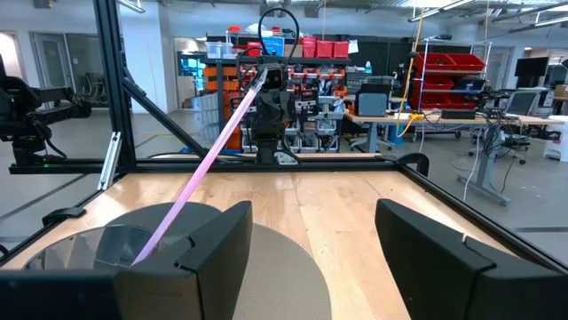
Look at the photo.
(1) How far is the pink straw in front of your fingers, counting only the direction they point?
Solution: Looks like 10.7cm.
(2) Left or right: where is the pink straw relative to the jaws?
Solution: Confirmed: left.
